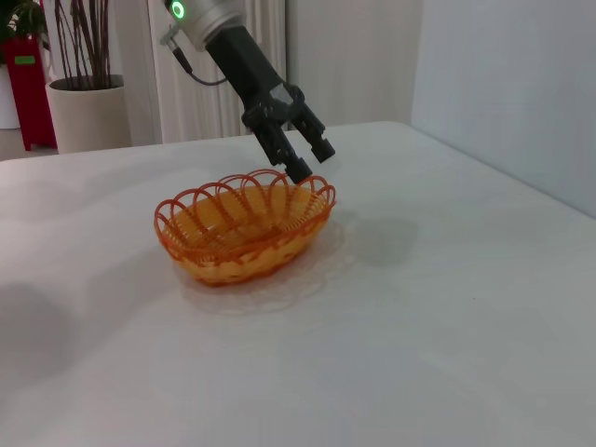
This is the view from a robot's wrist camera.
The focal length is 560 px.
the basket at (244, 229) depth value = 53.5 centimeters
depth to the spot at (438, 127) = 80.2 centimeters
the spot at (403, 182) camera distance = 64.8 centimeters
